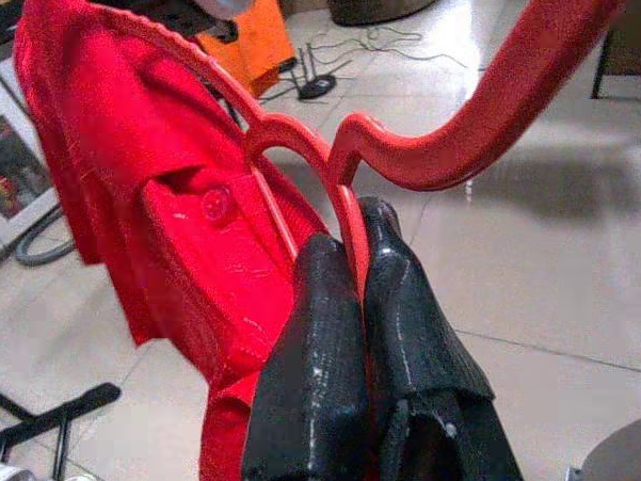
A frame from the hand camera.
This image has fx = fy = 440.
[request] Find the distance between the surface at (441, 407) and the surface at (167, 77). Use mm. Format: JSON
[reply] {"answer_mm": 154}
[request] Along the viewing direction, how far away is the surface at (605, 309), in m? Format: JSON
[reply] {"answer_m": 0.909}
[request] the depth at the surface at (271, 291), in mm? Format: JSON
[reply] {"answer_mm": 134}
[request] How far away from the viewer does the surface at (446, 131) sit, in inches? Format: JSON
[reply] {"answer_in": 2.4}
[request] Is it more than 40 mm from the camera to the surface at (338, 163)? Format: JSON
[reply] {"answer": true}
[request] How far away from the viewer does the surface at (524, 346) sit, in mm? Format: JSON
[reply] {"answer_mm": 898}
